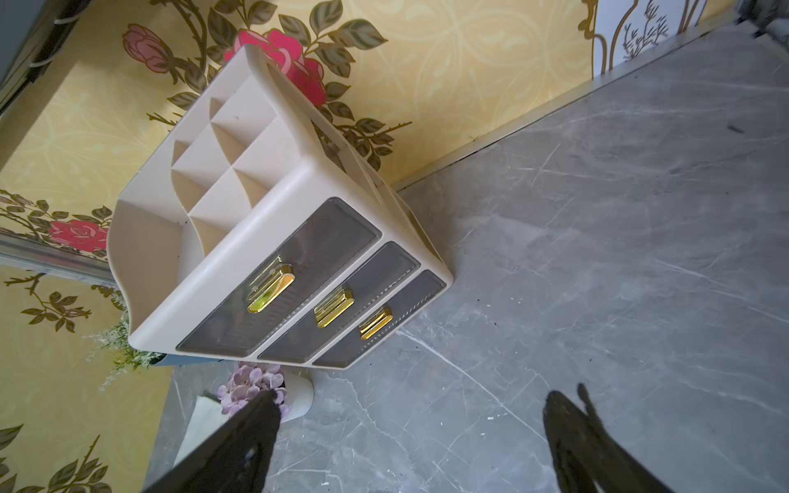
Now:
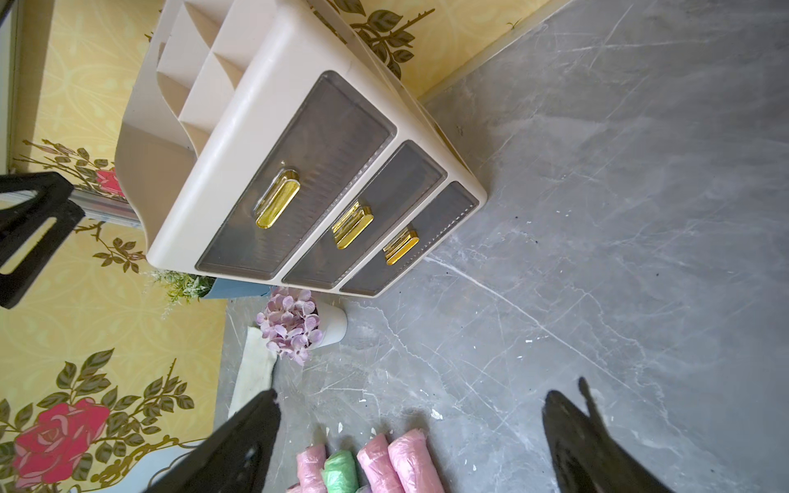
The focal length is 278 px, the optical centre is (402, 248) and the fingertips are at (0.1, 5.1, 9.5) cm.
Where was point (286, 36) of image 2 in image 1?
[304, 174]
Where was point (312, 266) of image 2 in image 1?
[289, 342]
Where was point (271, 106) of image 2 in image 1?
[282, 220]
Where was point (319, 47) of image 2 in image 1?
[330, 182]
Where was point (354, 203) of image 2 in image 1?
[338, 288]
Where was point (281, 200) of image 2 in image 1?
[274, 290]
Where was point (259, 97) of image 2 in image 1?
[274, 214]
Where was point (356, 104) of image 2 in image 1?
[351, 217]
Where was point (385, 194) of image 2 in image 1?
[366, 282]
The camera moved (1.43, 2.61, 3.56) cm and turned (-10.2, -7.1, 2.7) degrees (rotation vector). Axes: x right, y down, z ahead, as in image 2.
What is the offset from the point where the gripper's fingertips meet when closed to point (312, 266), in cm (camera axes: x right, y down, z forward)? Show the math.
Match in image 1: (289, 342)
Lens distortion: small, but non-square pixels can throw off triangulation
Depth by eye ≈ 27.5 cm
Right of the camera ≈ -9.0 cm
Down from the camera ≈ 1.6 cm
Offset = (right, down, depth) − fingertips = (-9.0, 1.6, 27.5) − (0.1, 5.1, 9.5) = (-9.1, -3.5, 18.0) cm
Between the fingers? no
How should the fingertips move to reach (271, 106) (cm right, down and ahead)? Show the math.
Match in image 1: (282, 220)
Lens distortion: small, but non-square pixels can throw off triangulation
Depth by eye ≈ 15.5 cm
Right of the camera ≈ -7.4 cm
Down from the camera ≈ -7.4 cm
Offset = (right, down, depth) − fingertips = (-7.4, -7.4, 15.5) − (0.1, 5.1, 9.5) = (-7.5, -12.5, 6.0) cm
Between the fingers? no
